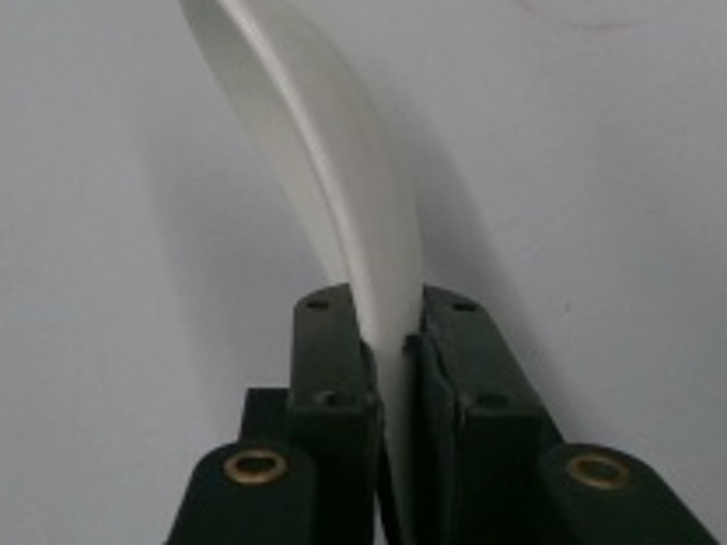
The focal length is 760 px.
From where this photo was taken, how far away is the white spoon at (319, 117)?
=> 10 cm.
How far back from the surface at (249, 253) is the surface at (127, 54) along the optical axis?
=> 2 cm.
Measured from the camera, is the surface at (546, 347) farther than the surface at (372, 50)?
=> No.
